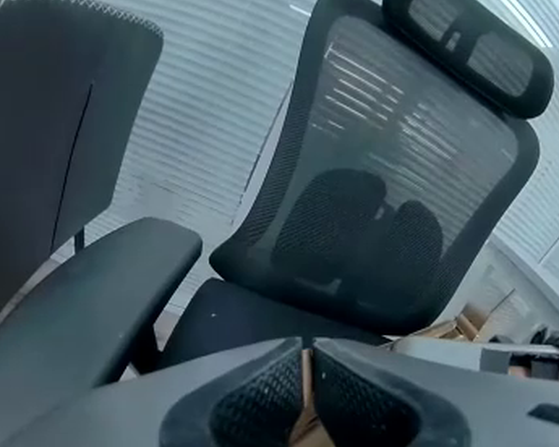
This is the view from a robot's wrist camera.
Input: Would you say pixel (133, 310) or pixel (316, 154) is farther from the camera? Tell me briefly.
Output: Out of pixel (133, 310) and pixel (316, 154), the one further from the camera is pixel (316, 154).
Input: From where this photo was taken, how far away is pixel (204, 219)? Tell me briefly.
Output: In camera coordinates, pixel (204, 219) has a depth of 62.6 cm.
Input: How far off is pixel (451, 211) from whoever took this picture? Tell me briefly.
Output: Measured from the camera, pixel (451, 211) is 38.9 cm away.
